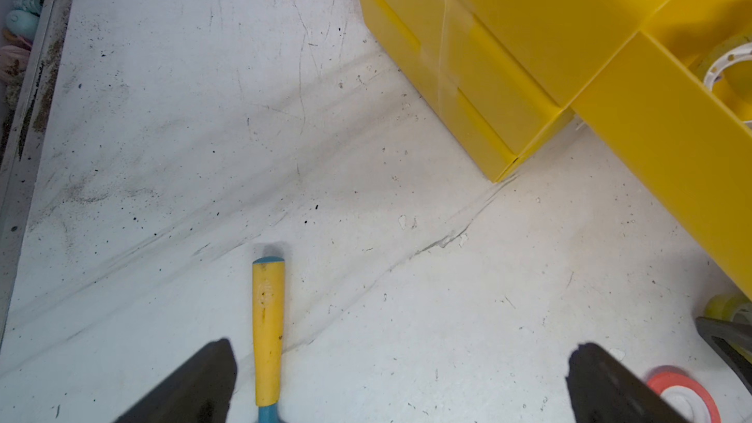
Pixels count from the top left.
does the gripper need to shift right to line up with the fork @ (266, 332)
no

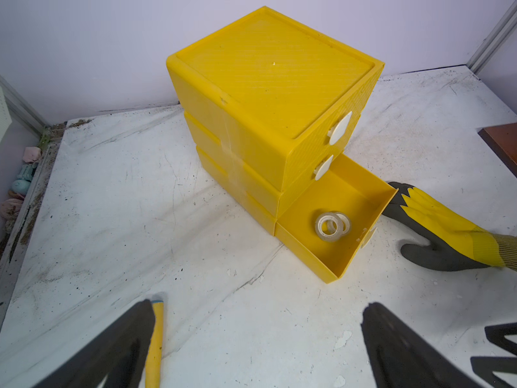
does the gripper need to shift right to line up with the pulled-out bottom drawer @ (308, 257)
yes

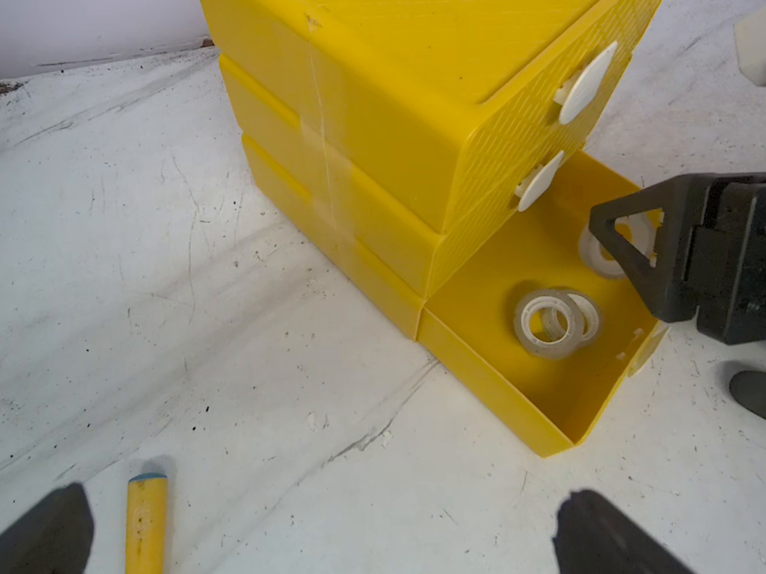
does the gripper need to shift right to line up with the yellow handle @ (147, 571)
no

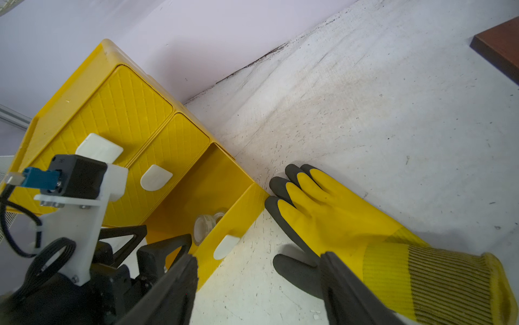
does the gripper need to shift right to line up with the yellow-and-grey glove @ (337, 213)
yes

